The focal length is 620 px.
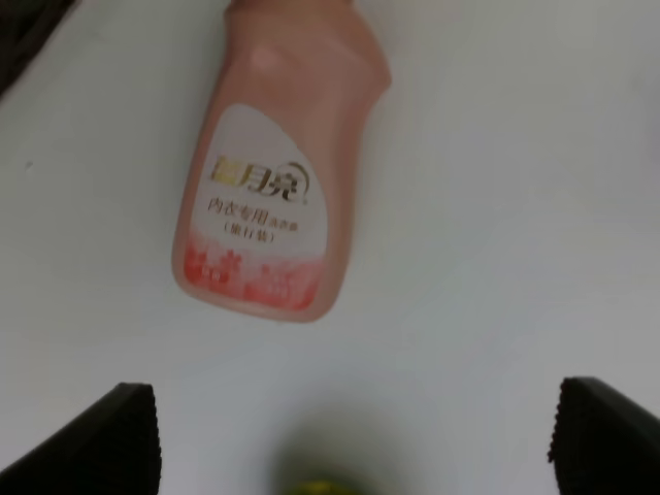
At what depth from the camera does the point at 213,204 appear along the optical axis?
17.7cm

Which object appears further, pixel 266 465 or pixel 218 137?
pixel 266 465

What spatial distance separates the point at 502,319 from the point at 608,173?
0.054 metres

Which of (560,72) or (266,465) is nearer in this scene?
(560,72)

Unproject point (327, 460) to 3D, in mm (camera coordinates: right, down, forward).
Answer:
(-3, 74, 222)

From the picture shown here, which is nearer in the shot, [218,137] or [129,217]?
[218,137]

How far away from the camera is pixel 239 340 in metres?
0.215

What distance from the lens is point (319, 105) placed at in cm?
16.3

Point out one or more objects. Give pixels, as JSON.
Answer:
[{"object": "bottle", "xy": [273, 175]}]

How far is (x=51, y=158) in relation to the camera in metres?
0.207

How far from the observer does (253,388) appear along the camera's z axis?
218 millimetres

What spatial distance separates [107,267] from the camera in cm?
21.4

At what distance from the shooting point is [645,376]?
20.1 cm

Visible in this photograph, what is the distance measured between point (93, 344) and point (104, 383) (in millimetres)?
15

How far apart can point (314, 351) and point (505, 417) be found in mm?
67

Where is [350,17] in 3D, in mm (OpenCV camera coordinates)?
(4, -64, 172)

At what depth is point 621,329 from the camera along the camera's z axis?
19.8 cm

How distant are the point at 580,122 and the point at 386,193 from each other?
6.0 centimetres
